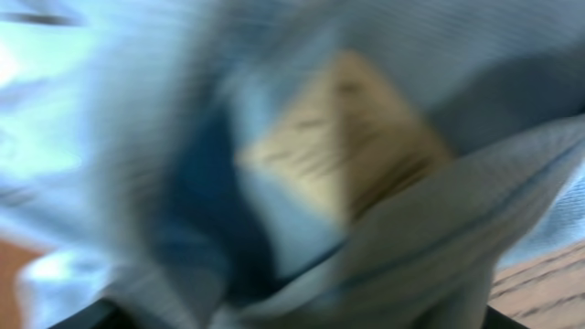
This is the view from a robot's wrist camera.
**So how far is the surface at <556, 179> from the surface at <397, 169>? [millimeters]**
43 mm

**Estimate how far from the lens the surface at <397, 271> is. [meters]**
0.082 m

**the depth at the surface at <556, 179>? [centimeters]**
8.4 cm

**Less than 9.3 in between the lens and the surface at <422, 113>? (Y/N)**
Y

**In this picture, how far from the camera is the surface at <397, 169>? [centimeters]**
9.8 cm

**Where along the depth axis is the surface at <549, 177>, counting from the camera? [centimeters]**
8.4 cm

